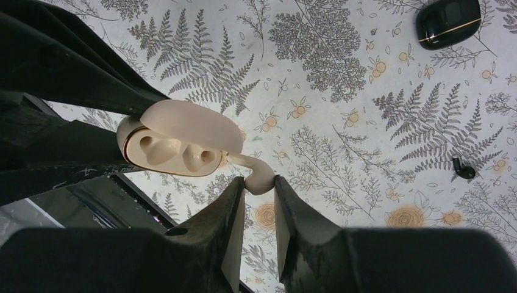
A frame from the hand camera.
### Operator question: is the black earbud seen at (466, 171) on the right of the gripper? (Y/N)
Y

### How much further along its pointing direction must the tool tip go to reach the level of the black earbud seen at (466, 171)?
4 in

